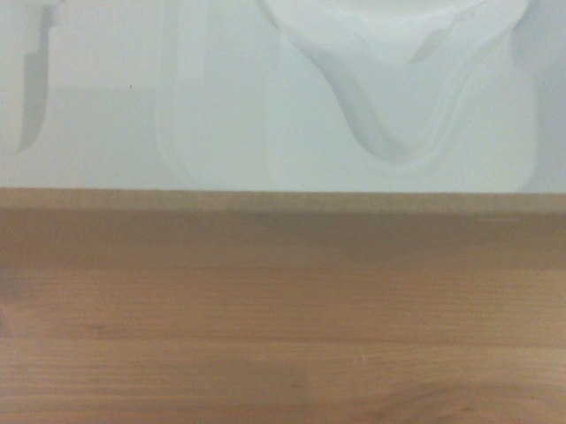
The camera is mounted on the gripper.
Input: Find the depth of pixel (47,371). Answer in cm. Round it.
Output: 23 cm
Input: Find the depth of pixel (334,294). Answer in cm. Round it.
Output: 23 cm
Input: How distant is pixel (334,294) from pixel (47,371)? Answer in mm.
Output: 126 mm
